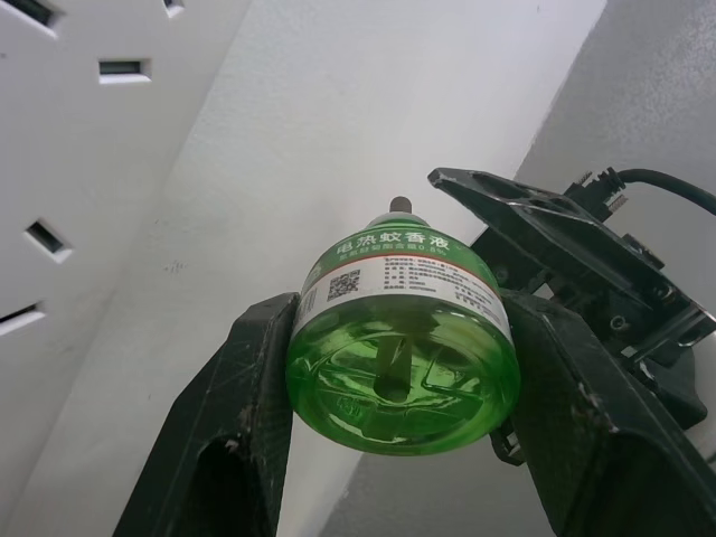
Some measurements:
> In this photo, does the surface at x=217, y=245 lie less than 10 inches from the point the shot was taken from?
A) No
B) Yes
B) Yes
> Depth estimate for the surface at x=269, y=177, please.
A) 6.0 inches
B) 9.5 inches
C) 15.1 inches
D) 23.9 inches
A) 6.0 inches
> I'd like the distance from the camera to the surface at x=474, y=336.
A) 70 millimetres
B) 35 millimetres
A) 70 millimetres
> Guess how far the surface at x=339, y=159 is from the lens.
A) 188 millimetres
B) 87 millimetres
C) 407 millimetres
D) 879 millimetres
A) 188 millimetres
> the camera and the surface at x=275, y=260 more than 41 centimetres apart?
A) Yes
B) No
B) No
